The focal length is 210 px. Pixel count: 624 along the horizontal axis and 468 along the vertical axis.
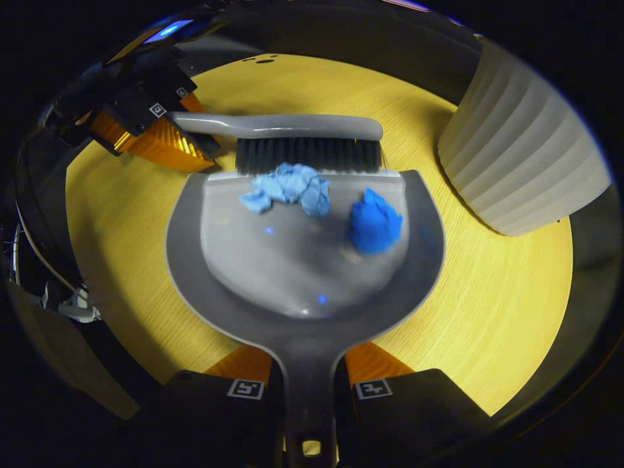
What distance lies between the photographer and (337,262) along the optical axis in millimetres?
165

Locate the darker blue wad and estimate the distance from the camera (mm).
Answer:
[373, 220], 161 mm

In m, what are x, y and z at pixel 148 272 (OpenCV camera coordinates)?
(-0.182, 0.047, 0.175)

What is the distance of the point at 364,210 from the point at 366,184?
3.3cm

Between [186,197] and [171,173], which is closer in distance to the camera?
[186,197]

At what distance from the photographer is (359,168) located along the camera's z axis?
0.584ft

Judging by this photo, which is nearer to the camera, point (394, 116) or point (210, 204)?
point (210, 204)

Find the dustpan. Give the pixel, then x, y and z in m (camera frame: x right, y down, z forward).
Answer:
(305, 260), at (-0.005, 0.024, 0.166)

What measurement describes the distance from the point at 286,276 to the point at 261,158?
119 millimetres

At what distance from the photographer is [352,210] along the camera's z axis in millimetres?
173

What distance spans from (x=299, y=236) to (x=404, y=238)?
91 mm

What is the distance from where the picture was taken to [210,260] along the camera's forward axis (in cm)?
16.3

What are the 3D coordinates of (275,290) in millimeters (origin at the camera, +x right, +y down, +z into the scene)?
(-28, 51, 158)

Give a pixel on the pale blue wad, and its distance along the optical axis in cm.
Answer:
(286, 189), 16.8 cm

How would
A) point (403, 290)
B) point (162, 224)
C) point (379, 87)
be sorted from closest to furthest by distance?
point (403, 290) < point (162, 224) < point (379, 87)

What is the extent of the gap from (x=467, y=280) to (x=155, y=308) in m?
0.333

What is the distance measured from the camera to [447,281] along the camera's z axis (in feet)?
0.562

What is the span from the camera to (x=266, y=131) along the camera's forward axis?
0.484ft

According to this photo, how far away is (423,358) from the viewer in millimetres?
145

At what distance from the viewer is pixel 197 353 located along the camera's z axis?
0.149 metres
